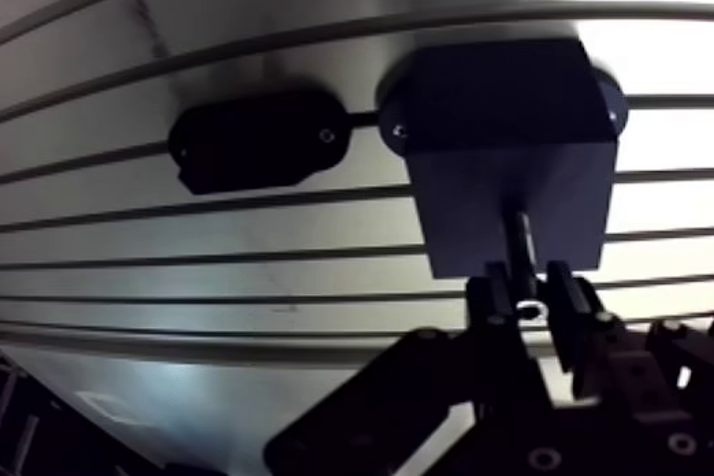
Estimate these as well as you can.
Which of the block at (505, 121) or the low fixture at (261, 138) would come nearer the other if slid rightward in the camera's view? The low fixture
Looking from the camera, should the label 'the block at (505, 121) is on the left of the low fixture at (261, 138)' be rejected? Yes
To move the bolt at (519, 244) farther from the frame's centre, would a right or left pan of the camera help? Left
